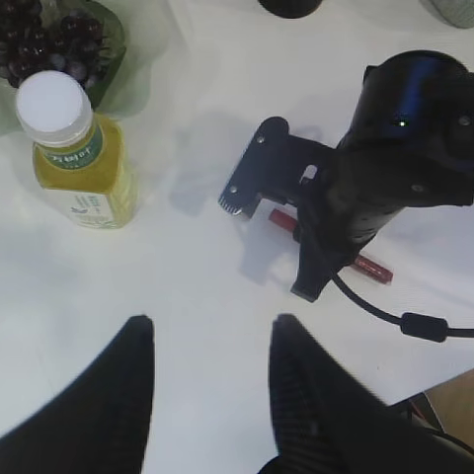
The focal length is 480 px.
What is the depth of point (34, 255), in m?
0.46
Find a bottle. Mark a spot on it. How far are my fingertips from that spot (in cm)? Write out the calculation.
Where the fingertips would meet: at (213, 348), depth ~ 12.0 cm
Bottle: at (86, 177), depth ~ 33.6 cm
Ahead = object depth - fingertip depth = 33.6 - 12.0 = 21.6 cm
Right of the fingertips ~ -8.4 cm
Down from the fingertips ~ -6.1 cm
Straight-line distance = sqrt(ahead**2 + right**2 + down**2) = sqrt(21.6**2 + (-8.4)**2 + (-6.1)**2) = 24.0 cm
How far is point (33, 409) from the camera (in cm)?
42.9
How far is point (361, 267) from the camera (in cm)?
46.6
